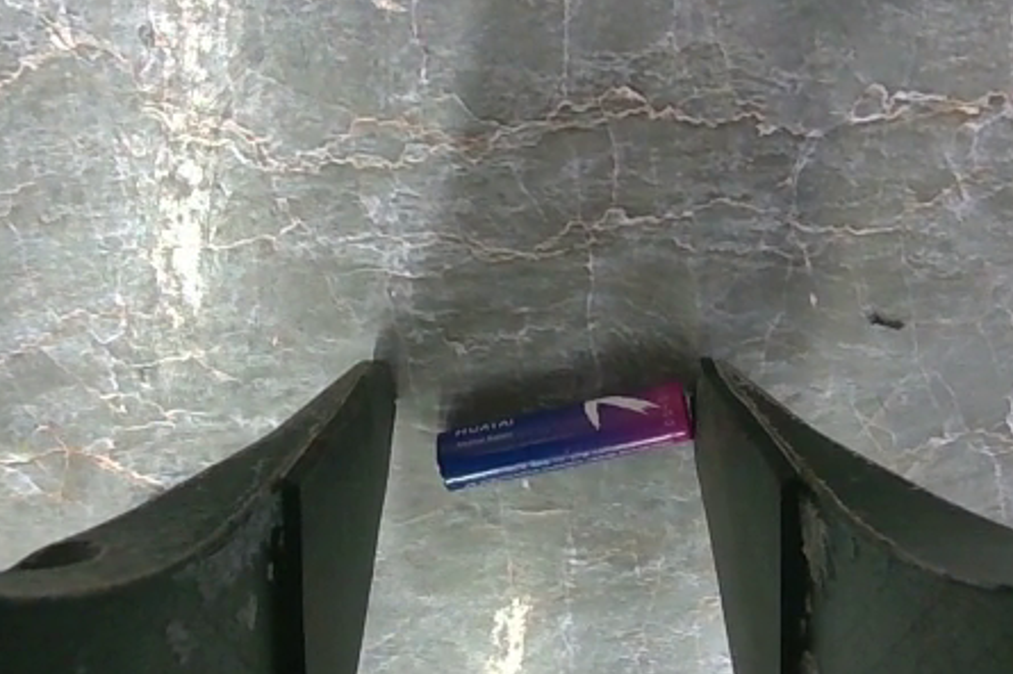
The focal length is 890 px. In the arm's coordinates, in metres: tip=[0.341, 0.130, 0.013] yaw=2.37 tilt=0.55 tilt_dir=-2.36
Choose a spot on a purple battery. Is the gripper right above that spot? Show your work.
Purple battery: pixel (613, 426)
Spot straight below the gripper: (537, 370)
Error right in the picture ≈ 0.012 m
Error up in the picture ≈ -0.008 m
Picture right, in the arm's axes = (cos(yaw), sin(yaw)) = (cos(2.37), sin(2.37)) = (-0.717, 0.697)
Picture up, in the arm's axes = (-sin(yaw), cos(yaw)) = (-0.697, -0.717)
Move = error right × picture right + error up × picture up = 0.012 × (-0.717, 0.697) + (-0.008) × (-0.697, -0.717) = (-0.003, 0.014) m
Target = tip + move = (0.341, 0.130) + (-0.003, 0.014) = (0.338, 0.144) m
Distance to move = √((-0.003)² + 0.014²) = 0.014 m
Lined up (within 0.02 m)? 0.014 < 0.02, so yes
